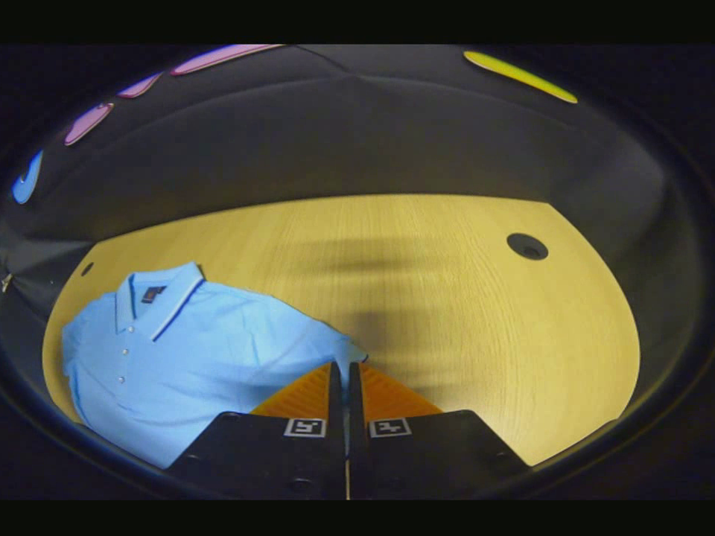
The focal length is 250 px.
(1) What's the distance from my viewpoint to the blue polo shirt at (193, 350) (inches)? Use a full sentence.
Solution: The blue polo shirt at (193, 350) lies at roughly 6.7 inches from the camera.
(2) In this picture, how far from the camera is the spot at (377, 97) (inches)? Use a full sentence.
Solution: By my estimate, the spot at (377, 97) is 7.9 inches from the camera.
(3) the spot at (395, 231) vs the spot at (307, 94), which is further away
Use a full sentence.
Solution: Comparing the spot at (395, 231) with the spot at (307, 94), the object at greater depth is the spot at (395, 231).
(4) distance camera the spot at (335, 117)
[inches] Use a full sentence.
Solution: Looking through the camera, the spot at (335, 117) is about 8.9 inches away.
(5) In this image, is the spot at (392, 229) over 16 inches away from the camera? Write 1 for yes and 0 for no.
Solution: 0
